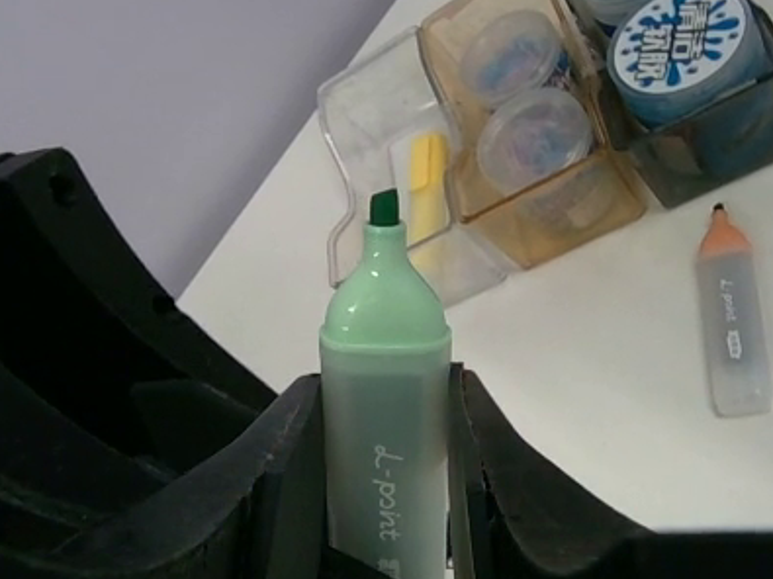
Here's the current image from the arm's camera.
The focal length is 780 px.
Q1. Locate the dark grey box with one point.
A1. (764, 112)

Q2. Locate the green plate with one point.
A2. I can't see the green plate here.

Q3. Locate a tan tray and estimate the distance from the camera (centimetres).
A3. (568, 218), 39 cm

Q4. What's the distance from my viewpoint to the pastel green pen (centimetres)? A rough figure will do.
A4. ~14 cm.

